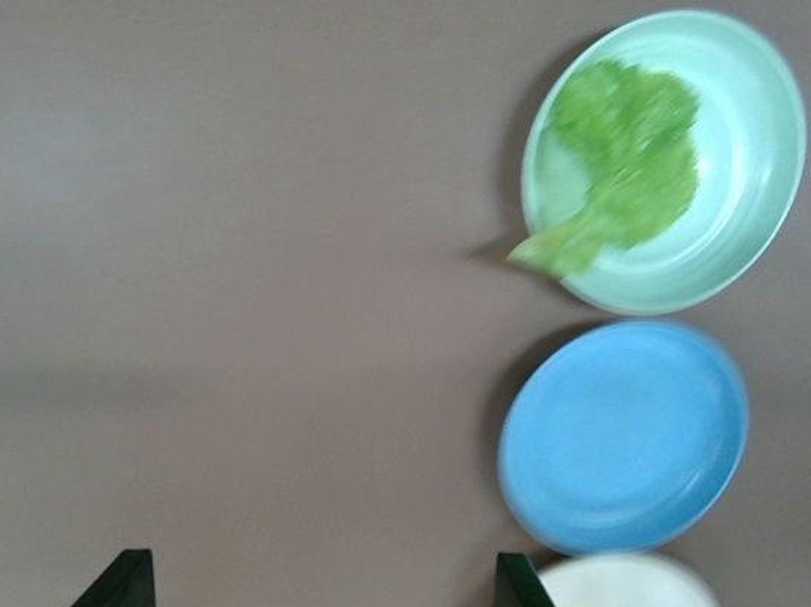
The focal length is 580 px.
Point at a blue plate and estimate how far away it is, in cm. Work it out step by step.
Location: (623, 434)
Endpoints: (501, 443), (745, 429)
Apparent size = sqrt((745 - 501)**2 + (443 - 429)**2) = 244 px
True size ~ 20.4 cm
Distance from the camera = focal length * true size / apparent size = 580 * 20.4 / 244 = 48.5 cm
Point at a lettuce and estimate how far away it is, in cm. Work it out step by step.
Location: (623, 118)
Endpoints: (590, 265), (646, 71)
Apparent size = sqrt((646 - 590)**2 + (265 - 71)**2) = 202 px
True size ~ 13.3 cm
Distance from the camera = focal length * true size / apparent size = 580 * 13.3 / 202 = 38.2 cm
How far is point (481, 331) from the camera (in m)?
0.450
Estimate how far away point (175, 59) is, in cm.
38.6
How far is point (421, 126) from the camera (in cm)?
40.7
